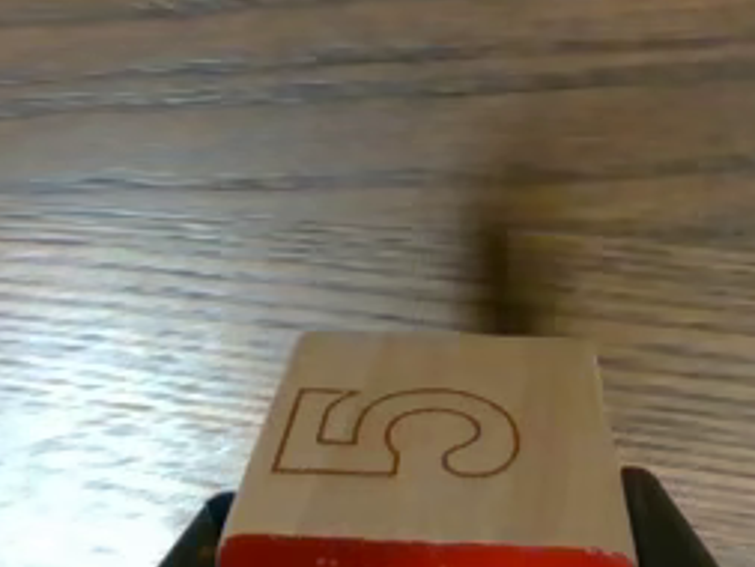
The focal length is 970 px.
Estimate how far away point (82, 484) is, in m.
0.138
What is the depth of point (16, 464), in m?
0.141
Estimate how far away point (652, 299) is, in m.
0.105
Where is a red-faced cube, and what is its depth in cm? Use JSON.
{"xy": [428, 559], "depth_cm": 7.1}
